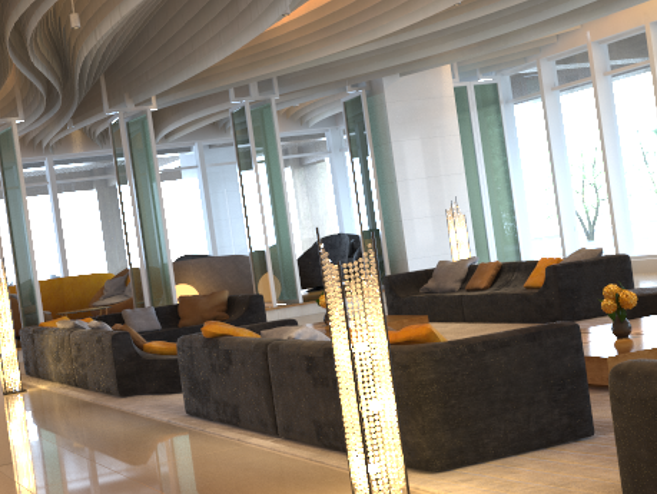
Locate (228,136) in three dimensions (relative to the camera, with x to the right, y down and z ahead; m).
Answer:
(-2.10, -2.30, 26.52)

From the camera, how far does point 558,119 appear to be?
20397 mm

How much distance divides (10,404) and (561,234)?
10.9 m

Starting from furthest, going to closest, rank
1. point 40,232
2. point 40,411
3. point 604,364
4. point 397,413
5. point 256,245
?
point 40,232 → point 256,245 → point 40,411 → point 604,364 → point 397,413

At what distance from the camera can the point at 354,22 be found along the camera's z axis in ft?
50.9

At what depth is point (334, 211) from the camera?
91.8 ft

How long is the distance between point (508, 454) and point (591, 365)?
1867 millimetres

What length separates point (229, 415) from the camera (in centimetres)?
819

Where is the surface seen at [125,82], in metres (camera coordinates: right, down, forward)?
(-2.95, -2.39, 18.39)

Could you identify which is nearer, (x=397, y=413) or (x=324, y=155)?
(x=397, y=413)

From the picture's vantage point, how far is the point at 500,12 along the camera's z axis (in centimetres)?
1650

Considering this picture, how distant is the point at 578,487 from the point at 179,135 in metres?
20.4

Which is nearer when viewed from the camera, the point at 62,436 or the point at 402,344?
the point at 402,344

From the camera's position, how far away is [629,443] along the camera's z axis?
430 centimetres

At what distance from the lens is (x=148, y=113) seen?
18740 millimetres

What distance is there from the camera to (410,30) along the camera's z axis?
1605 centimetres

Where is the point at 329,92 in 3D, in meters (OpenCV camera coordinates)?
(0.02, -2.59, 21.27)

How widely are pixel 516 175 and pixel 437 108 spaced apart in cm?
216

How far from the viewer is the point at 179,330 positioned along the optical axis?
14.9m

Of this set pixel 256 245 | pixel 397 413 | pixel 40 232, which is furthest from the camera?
pixel 40 232

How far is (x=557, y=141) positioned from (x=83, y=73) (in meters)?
7.81

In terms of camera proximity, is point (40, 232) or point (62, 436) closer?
point (62, 436)

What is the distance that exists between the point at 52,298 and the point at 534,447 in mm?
17262
